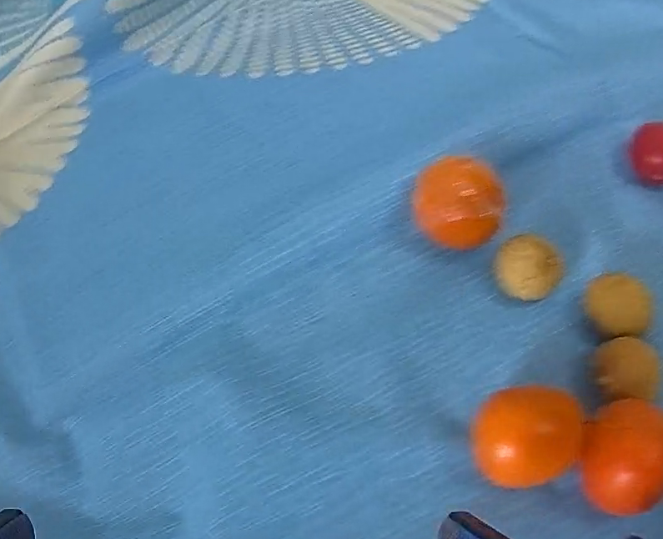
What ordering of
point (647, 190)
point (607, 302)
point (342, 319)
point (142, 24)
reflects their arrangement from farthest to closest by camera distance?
point (142, 24) > point (647, 190) > point (342, 319) > point (607, 302)

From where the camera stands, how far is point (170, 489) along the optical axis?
0.21 meters

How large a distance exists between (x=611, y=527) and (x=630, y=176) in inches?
6.41

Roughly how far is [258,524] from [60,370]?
11.1cm

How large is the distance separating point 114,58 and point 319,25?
0.13 meters

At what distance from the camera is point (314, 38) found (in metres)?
0.35

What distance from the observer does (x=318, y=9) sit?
368mm

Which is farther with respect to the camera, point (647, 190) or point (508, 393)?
point (647, 190)

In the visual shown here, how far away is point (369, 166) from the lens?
0.931ft

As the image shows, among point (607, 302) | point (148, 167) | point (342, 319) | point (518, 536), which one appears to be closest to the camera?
point (518, 536)

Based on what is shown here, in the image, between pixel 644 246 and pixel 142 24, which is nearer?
pixel 644 246

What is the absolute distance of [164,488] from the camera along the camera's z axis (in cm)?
20.8

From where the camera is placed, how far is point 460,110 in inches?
11.84

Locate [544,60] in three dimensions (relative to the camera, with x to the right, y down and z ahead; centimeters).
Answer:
(11.9, -11.8, 31.8)

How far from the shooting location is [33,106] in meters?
0.34

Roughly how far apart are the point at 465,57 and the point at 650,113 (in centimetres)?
10.4

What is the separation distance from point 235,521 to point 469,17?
30.4 cm

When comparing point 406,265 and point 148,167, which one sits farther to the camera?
point 148,167

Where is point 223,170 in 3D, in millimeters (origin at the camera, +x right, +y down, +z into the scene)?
(-51, -48, 295)

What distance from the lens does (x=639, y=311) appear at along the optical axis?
0.21 m

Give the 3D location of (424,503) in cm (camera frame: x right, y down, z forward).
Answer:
(3.3, 7.7, 19.5)

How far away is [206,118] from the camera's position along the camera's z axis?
0.32 meters

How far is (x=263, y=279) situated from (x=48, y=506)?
0.13m
